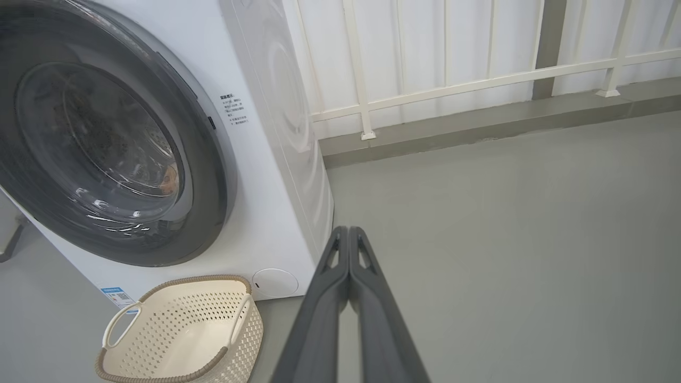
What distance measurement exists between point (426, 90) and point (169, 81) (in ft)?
3.466

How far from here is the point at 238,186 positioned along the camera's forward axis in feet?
1.488

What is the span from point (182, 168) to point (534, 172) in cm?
102.8

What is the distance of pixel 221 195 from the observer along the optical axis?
41.5 cm

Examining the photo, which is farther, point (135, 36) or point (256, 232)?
point (256, 232)

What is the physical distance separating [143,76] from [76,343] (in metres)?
0.783

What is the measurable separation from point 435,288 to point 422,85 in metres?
0.896

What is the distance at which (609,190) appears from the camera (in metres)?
0.714

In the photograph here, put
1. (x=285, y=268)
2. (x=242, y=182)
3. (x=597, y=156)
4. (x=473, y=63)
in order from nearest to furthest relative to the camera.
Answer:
(x=242, y=182) < (x=285, y=268) < (x=597, y=156) < (x=473, y=63)

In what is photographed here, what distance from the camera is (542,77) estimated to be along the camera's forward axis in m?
1.052

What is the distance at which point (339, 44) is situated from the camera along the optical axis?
1.030 m

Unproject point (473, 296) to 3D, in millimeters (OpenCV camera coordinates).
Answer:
(278, 221, 536)

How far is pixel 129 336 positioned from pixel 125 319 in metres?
0.035

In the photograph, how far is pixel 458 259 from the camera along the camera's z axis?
24.78 inches

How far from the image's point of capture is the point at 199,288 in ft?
1.901

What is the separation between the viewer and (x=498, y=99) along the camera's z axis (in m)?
1.206

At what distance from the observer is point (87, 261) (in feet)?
1.864

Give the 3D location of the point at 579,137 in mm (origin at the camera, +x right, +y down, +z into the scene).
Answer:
(963, -212, 1013)

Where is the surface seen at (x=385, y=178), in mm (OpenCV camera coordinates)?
(186, -48, 1064)

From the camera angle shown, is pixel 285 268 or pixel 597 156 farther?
pixel 597 156

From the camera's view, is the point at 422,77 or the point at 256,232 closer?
the point at 256,232

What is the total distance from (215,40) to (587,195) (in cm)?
97.4

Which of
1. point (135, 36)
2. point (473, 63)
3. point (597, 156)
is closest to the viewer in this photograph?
point (135, 36)
